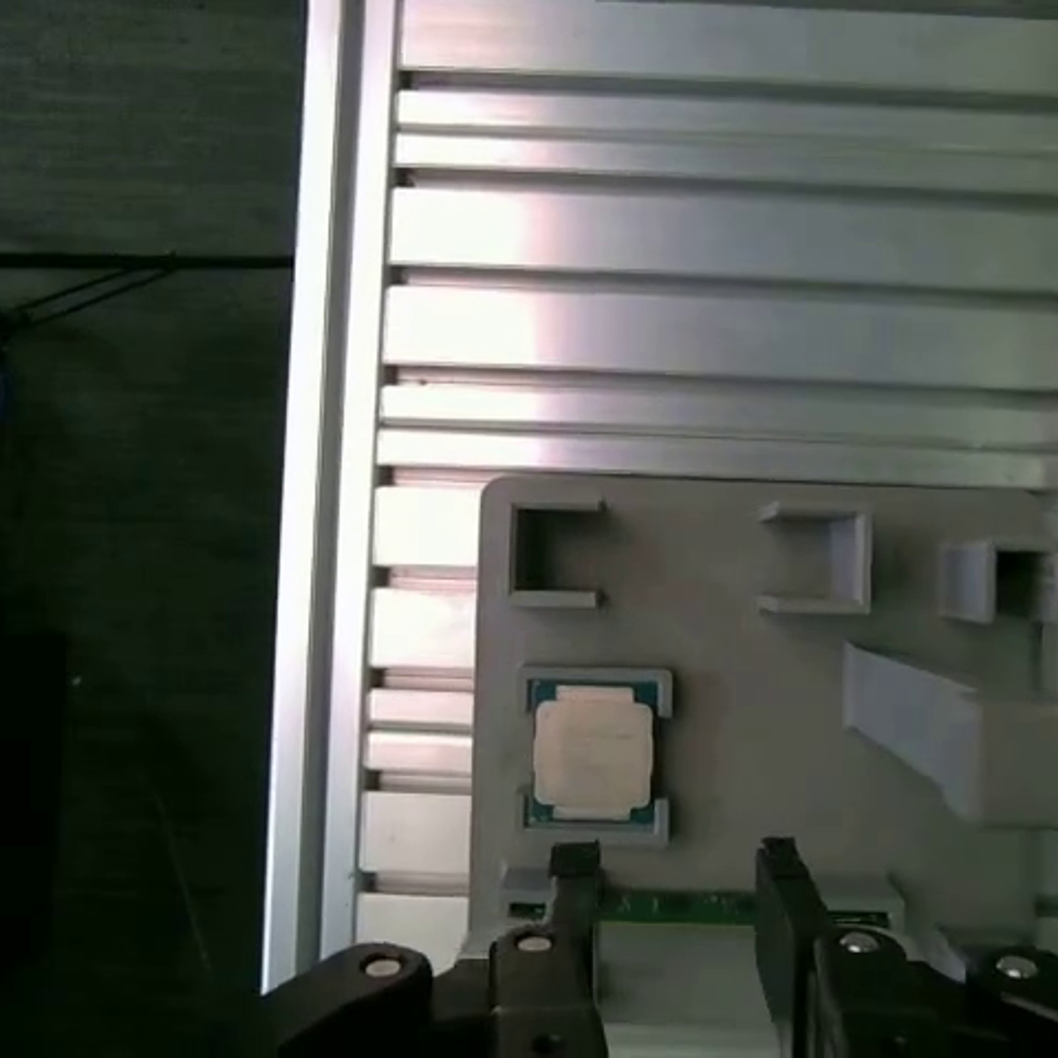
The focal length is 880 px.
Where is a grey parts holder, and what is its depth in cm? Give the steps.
Pixel: (1006, 761)
Opposite edges: (945, 801), (976, 690)
Span in pixels = √((976 - 945)² + (801 - 690)²) = 115 px
Real span ≈ 2.8 cm
Distance from the camera = focal length · real span / span in pixels = 880 · 2.8 / 115 = 21.4 cm
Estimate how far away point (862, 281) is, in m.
0.348
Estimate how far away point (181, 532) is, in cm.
119.9
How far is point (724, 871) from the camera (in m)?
0.333
